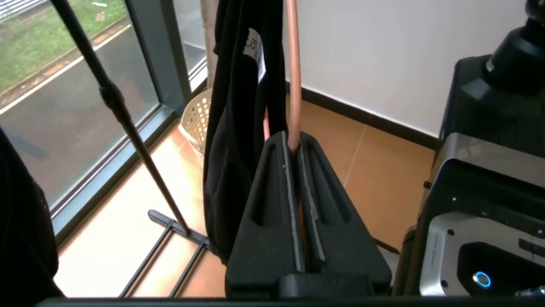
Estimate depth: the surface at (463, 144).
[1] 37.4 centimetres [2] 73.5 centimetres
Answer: 1
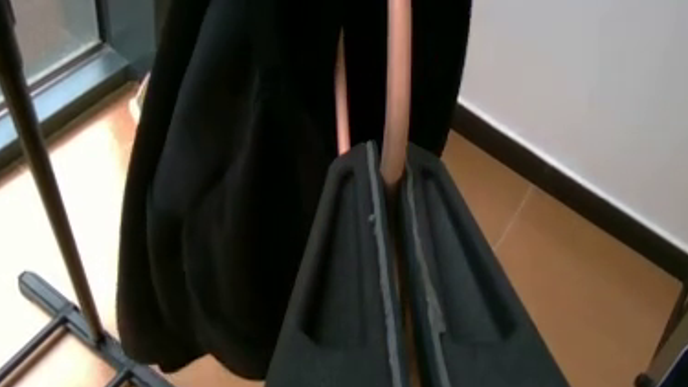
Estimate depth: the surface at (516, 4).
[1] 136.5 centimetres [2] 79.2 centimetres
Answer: 1
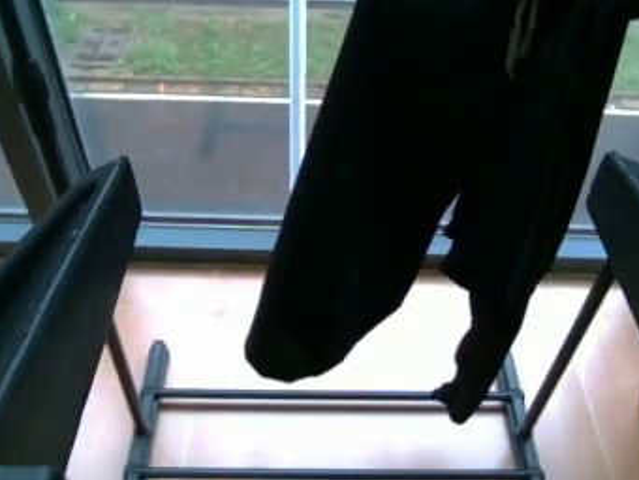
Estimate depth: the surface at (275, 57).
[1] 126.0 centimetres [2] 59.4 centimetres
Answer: 1
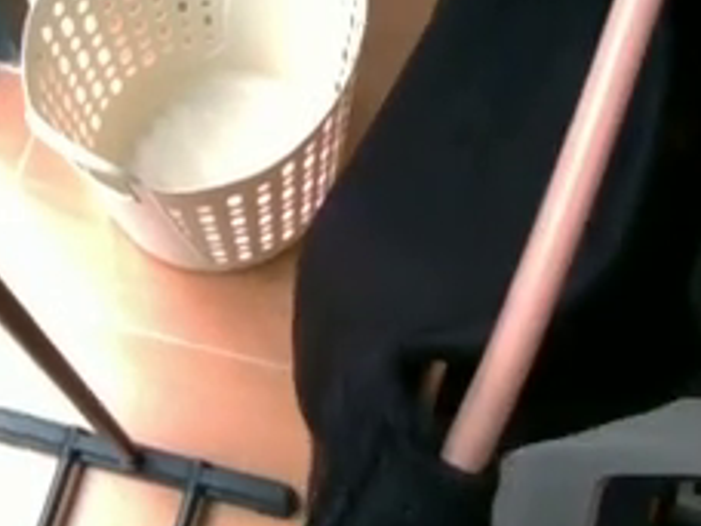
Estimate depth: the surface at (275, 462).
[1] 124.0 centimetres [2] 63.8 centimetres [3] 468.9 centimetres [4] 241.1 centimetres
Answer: 1
